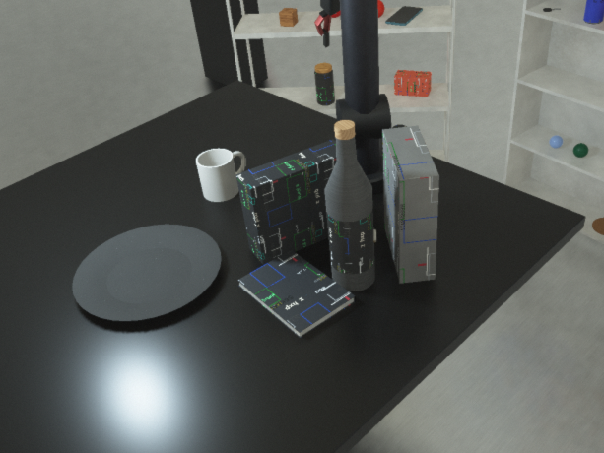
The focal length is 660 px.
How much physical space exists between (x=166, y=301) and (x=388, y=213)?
1.382ft

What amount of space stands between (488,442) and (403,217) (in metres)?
0.82

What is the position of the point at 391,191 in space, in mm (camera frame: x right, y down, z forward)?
(151, -59, 1112)

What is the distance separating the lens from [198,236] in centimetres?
127.7

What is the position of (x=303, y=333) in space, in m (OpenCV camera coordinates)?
(0.003, 0.172, 1.063)

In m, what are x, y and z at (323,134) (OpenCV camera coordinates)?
(0.052, -0.220, 1.585)

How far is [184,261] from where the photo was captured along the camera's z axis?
4.065 feet

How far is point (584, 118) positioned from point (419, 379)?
1524mm

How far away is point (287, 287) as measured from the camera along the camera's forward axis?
1140 millimetres

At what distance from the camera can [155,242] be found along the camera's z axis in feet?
4.23

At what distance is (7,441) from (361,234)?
0.61 meters

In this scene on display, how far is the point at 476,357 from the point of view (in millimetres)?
1809

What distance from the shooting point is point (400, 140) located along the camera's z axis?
1.11m

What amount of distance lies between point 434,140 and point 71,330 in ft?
6.47

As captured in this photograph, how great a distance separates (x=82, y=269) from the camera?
1228 millimetres

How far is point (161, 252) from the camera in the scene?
126.8 centimetres

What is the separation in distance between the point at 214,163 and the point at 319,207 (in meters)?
0.32

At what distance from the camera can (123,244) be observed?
50.59 inches
